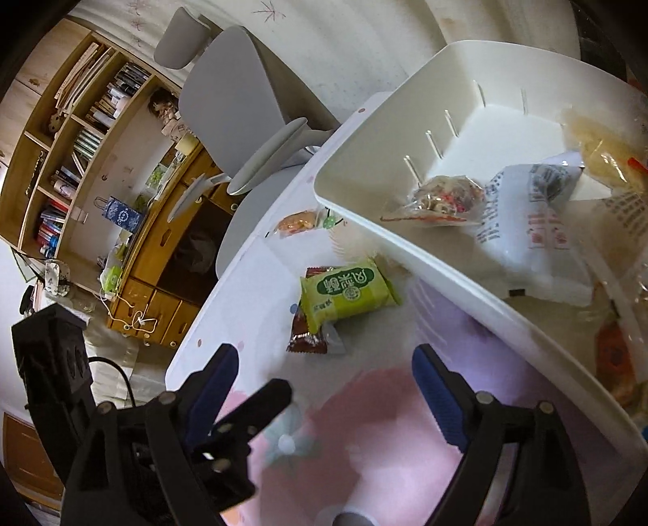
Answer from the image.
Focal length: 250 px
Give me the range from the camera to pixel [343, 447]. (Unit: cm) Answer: 16.1
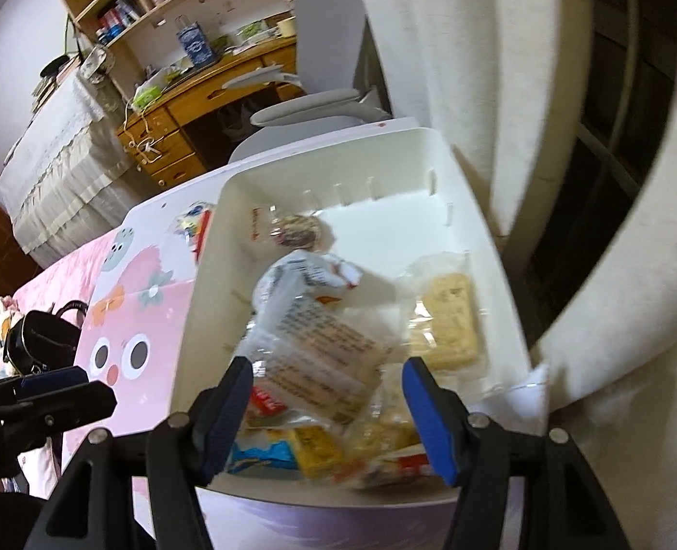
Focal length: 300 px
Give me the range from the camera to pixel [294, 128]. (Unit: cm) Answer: 91.3
